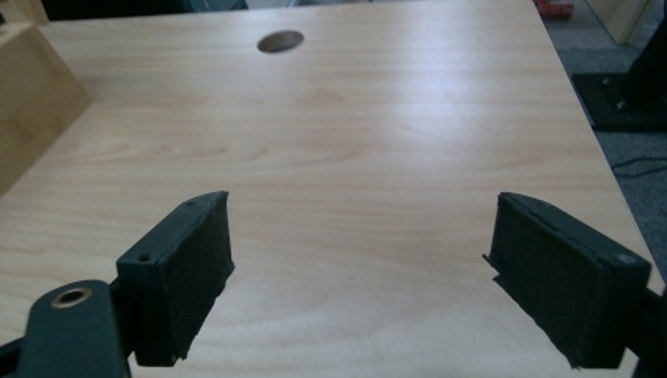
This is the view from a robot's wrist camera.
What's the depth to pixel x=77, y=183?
Maybe 25.0 cm.

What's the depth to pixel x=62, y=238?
Maybe 21.7 cm.

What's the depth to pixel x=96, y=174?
Maybe 25.4 cm.

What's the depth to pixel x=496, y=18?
Maybe 32.6 cm.

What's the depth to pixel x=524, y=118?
Maybe 23.1 cm.

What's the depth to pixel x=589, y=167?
Maybe 19.8 cm.

